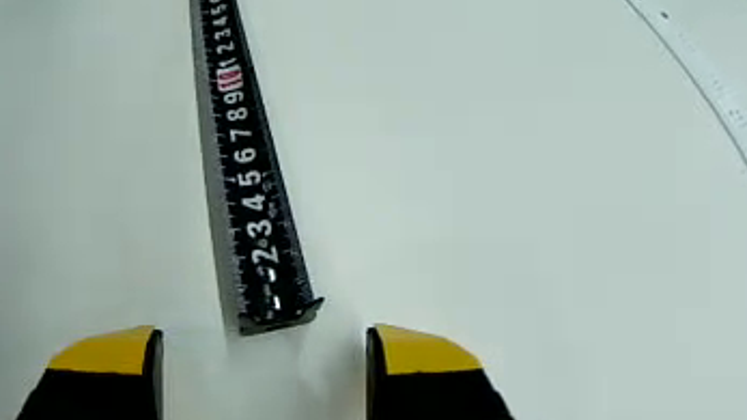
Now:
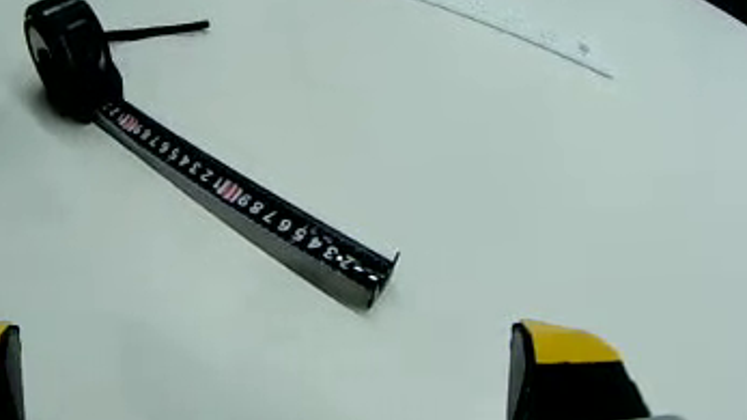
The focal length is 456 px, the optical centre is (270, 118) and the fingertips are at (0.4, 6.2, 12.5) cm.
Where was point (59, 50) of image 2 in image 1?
out of view
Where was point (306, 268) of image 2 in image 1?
[217, 228]
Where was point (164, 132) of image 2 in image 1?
out of view
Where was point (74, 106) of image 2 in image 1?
out of view
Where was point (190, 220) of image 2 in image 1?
[174, 87]
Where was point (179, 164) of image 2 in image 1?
[212, 22]
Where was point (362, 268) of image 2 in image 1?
[274, 276]
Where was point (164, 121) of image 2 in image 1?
out of view
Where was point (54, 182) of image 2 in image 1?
out of view
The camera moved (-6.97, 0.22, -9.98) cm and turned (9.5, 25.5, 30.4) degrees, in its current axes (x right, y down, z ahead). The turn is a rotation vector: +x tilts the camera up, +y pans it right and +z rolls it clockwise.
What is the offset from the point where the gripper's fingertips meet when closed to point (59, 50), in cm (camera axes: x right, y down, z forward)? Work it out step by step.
Match in image 1: out of view, so can't triangulate
Depth ≈ 30.2 cm
Right of the camera ≈ -15.3 cm
Down from the camera ≈ -4.9 cm
Offset = (right, down, depth) - fingertips = (-15.3, -4.9, 30.2) - (0.4, 6.2, 12.5) = (-15.7, -11.1, 17.7) cm
Is that point where the fingertips would close? no
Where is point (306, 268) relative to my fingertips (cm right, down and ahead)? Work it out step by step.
Match in image 1: (217, 228)
Lens distortion: small
Without the rotation = (217, 228) rotated by (-9.5, -25.5, -30.4) degrees = (89, 405)
Shift in x = 89 - 306 = -217 px
Pixels from centre = 89 - 270 = -181 px
Depth = (focal length * move right - pixels from centre * move ahead) / shift = (456 * (-6.97) - (-181) * (-9.98)) / (-217) = (-3178.32 - 1806.38) / (-217) = -4984.7 / (-217) = 23.0 cm
Right of the camera ≈ 1.9 cm
Down from the camera ≈ 7.9 cm
Offset = (right, down, depth) - fingertips = (1.9, 7.9, 23.0) - (0.4, 6.2, 12.5) = (1.5, 1.7, 10.5) cm
Is that point where the fingertips would close? no
